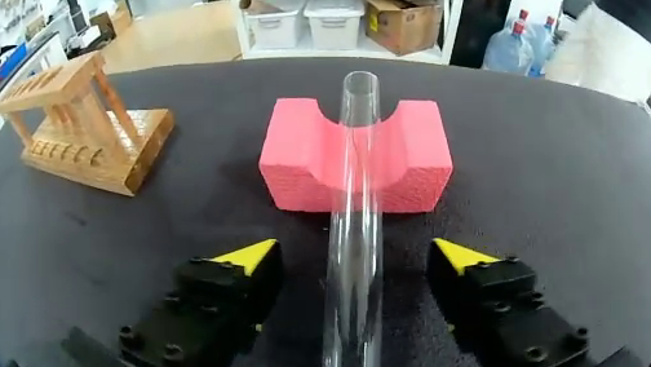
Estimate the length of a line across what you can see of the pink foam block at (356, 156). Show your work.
Physical size ~ 7.8 cm
Opposite edges: (261, 155), (450, 157)
Size in the image = sqrt((450 - 261)**2 + (157 - 155)**2) = 189 px
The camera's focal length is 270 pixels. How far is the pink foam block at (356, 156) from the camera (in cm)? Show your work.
Depth = focal length * physical size / size in the image = 270 * 7.8 / 189 = 11.1 cm
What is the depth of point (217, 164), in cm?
14.8
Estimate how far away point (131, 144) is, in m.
0.13
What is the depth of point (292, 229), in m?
0.12
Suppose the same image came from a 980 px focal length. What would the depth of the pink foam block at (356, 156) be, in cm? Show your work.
Depth = focal length * physical size / size in the image = 980 * 7.8 / 189 = 40.4 cm
